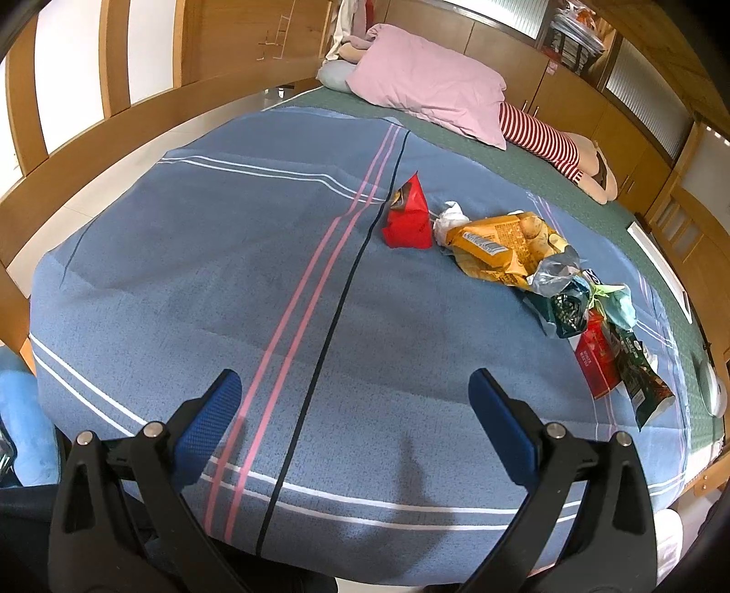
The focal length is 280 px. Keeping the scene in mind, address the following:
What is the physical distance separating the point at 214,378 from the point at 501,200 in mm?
473

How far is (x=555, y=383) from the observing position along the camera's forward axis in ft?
0.678

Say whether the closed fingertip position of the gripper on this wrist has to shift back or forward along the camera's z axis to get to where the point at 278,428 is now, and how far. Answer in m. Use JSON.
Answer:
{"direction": "forward", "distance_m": 0.020}

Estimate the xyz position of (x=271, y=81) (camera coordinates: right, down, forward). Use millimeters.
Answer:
(-201, -519, 517)

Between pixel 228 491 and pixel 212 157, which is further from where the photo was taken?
pixel 212 157

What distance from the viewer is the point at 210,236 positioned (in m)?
0.231

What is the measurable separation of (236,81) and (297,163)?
311 millimetres

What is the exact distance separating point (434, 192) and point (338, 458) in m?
0.344

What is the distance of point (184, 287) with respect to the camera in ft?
0.629

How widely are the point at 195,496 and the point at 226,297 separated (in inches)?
5.67

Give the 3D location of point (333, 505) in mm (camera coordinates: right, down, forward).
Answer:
(-12, 122, 128)

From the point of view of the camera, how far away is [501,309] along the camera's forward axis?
0.249 metres

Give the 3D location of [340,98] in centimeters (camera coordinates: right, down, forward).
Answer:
(-3.7, -54.5, 64.2)

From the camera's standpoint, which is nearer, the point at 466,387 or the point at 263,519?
the point at 263,519

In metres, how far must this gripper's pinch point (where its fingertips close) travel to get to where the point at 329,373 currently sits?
0.055

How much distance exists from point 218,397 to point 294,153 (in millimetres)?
356

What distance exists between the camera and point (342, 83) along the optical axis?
65.7 cm

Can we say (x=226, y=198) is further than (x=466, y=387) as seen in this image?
Yes

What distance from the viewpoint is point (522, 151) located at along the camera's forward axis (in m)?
0.750

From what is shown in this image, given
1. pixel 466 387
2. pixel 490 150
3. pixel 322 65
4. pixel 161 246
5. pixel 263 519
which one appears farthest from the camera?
pixel 322 65

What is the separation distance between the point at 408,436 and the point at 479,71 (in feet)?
3.472

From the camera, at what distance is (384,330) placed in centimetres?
20.9

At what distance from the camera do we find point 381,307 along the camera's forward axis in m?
0.222

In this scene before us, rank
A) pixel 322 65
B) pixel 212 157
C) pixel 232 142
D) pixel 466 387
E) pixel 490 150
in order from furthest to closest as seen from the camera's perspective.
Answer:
1. pixel 322 65
2. pixel 490 150
3. pixel 232 142
4. pixel 212 157
5. pixel 466 387

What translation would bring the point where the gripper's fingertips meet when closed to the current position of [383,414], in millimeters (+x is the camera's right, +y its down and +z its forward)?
(20, 43, 39)

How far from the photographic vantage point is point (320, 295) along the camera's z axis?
0.712 feet

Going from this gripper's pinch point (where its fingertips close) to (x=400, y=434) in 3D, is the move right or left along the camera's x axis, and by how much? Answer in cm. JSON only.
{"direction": "right", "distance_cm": 3.1}
